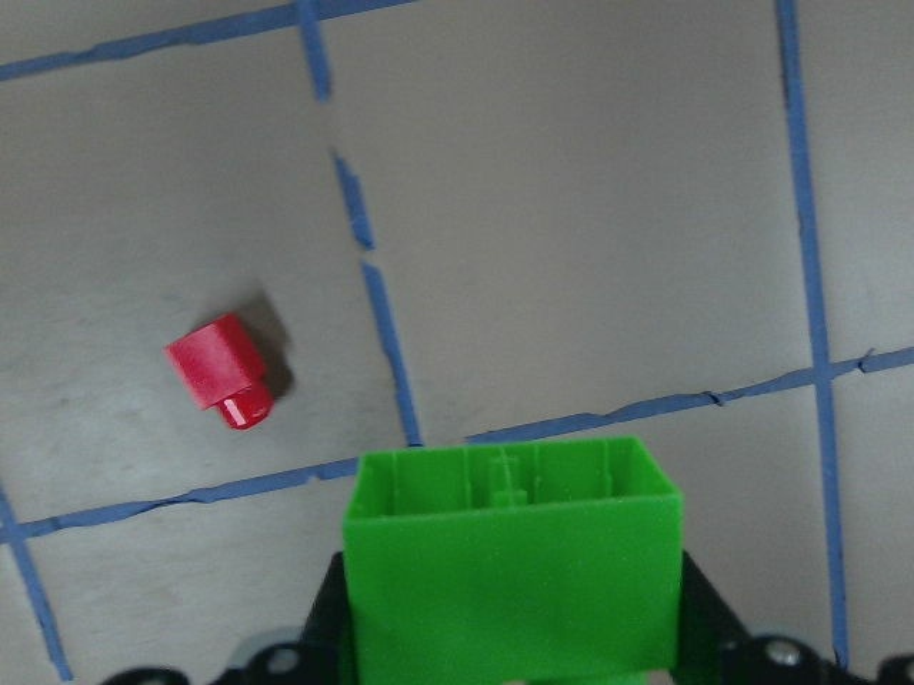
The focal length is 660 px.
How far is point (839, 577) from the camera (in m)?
0.412
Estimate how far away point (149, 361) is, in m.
0.361
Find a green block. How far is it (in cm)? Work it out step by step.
Pixel: (524, 560)
Edges: (346, 561), (680, 561)
Span in pixels = 680 − 346 = 334 px
True span ≈ 6.2 cm
Depth = focal length × true span ÷ span in pixels = 660 × 6.2 ÷ 334 = 12.3 cm
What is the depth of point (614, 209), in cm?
35.5
